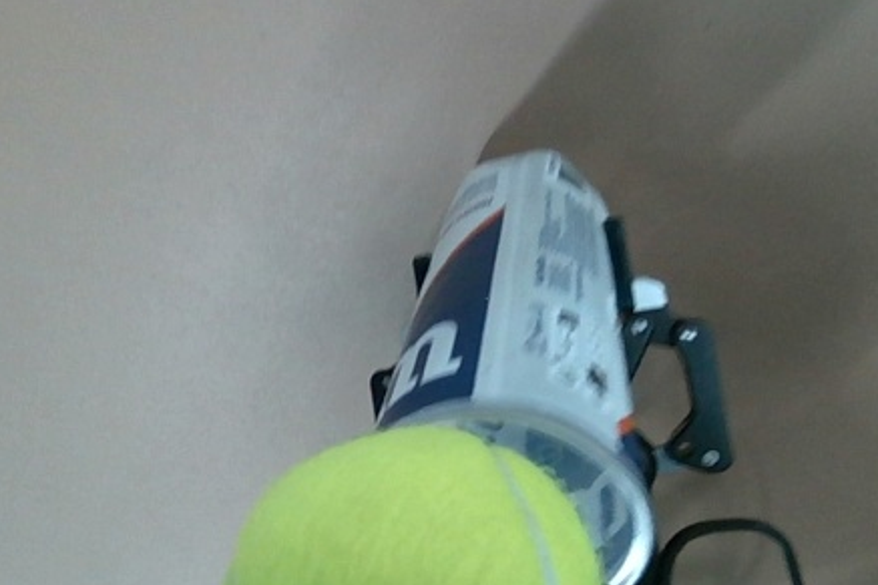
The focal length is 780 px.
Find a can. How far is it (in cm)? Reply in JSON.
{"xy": [511, 360], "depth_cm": 18.7}
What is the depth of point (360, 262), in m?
0.402
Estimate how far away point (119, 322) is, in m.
0.444
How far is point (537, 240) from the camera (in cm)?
23.7
